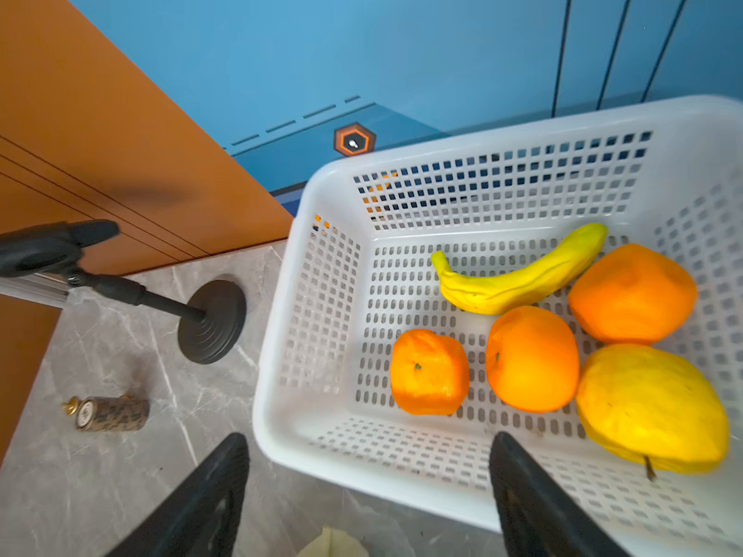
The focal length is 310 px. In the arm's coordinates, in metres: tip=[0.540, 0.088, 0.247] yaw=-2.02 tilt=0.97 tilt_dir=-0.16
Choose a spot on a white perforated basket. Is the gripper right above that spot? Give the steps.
White perforated basket: at (677, 171)
Going straight down, the gripper lands at: (459, 434)
Gap right in the picture ~ 0.192 m
Gap up in the picture ~ 0.169 m
Picture right, in the arm's axes = (cos(yaw), sin(yaw)) = (cos(-2.02), sin(-2.02)) = (-0.434, -0.901)
Picture up, in the arm's axes = (-sin(yaw), cos(yaw)) = (0.901, -0.434)
Move = gap right * picture right + gap up * picture up = 0.192 * (-0.434, -0.901) + 0.169 * (0.901, -0.434) = (0.069, -0.246) m
Goal = tip + move = (0.540, 0.088) + (0.069, -0.246) = (0.609, -0.158) m
Distance to move = sqrt(0.069**2 + (-0.246)**2) = 0.255 m
Lined up (within 0.02 m)? 0.255 >= 0.02, so no
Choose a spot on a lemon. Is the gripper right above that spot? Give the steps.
Lemon: at (649, 407)
Going straight down, the gripper lands at: (459, 434)
Gap right in the picture ~ 0.121 m
Gap up in the picture ~ 0.014 m
Picture right, in the arm's axes = (cos(yaw), sin(yaw)) = (cos(-2.02), sin(-2.02)) = (-0.434, -0.901)
Picture up, in the arm's axes = (-sin(yaw), cos(yaw)) = (0.901, -0.434)
Move = gap right * picture right + gap up * picture up = 0.121 * (-0.434, -0.901) + 0.014 * (0.901, -0.434) = (-0.040, -0.115) m
Goal = tip + move = (0.540, 0.088) + (-0.040, -0.115) = (0.500, -0.027) m
Distance to move = sqrt((-0.040)**2 + (-0.115)**2) = 0.122 m
Lined up (within 0.02 m)? 0.122 >= 0.02, so no
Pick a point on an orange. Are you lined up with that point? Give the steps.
Orange: at (531, 343)
Going straight down, the gripper lands at: (459, 434)
Gap right in the picture ~ 0.066 m
Gap up in the picture ~ 0.056 m
Picture right, in the arm's axes = (cos(yaw), sin(yaw)) = (cos(-2.02), sin(-2.02)) = (-0.434, -0.901)
Picture up, in the arm's axes = (-sin(yaw), cos(yaw)) = (0.901, -0.434)
Move = gap right * picture right + gap up * picture up = 0.066 * (-0.434, -0.901) + 0.056 * (0.901, -0.434) = (0.022, -0.084) m
Goal = tip + move = (0.540, 0.088) + (0.022, -0.084) = (0.562, 0.004) m
Distance to move = sqrt(0.022**2 + (-0.084)**2) = 0.087 m
Lined up (within 0.02 m)? 0.087 >= 0.02, so no
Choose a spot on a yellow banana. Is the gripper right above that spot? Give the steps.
Yellow banana: at (479, 294)
Going straight down, the gripper lands at: (459, 434)
Gap right in the picture ~ 0.035 m
Gap up in the picture ~ 0.109 m
Picture right, in the arm's axes = (cos(yaw), sin(yaw)) = (cos(-2.02), sin(-2.02)) = (-0.434, -0.901)
Picture up, in the arm's axes = (-sin(yaw), cos(yaw)) = (0.901, -0.434)
Move = gap right * picture right + gap up * picture up = 0.035 * (-0.434, -0.901) + 0.109 * (0.901, -0.434) = (0.083, -0.079) m
Goal = tip + move = (0.540, 0.088) + (0.083, -0.079) = (0.623, 0.009) m
Distance to move = sqrt(0.083**2 + (-0.079)**2) = 0.115 m
Lined up (within 0.02 m)? 0.115 >= 0.02, so no
